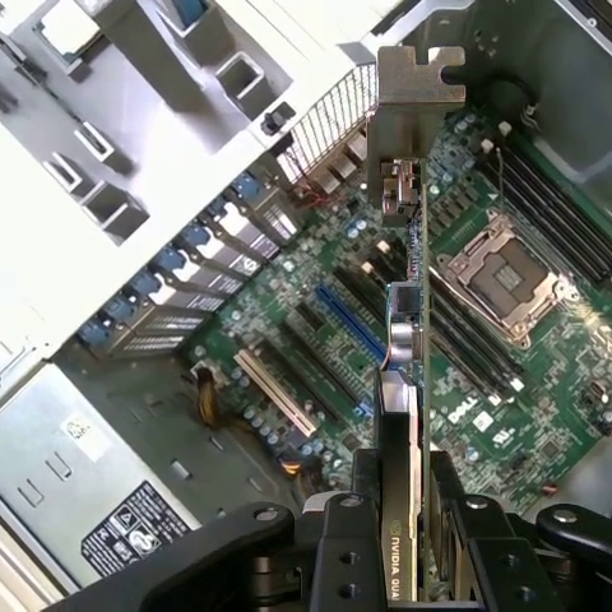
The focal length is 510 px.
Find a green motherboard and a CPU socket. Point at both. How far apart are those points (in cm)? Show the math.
Green motherboard: at (520, 411), depth ≈ 39.9 cm
CPU socket: at (497, 274), depth ≈ 40.1 cm
Gap across the image ≈ 11.0 cm
Depth gap = 40.1 - 39.9 = 0.2 cm
Straight-line distance = √(gap across the image² + depth gap²) = √(11.0² + 0.2²) = 11.0 cm
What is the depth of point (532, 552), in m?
0.092
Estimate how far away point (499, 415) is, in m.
0.399
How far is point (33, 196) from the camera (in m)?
0.439
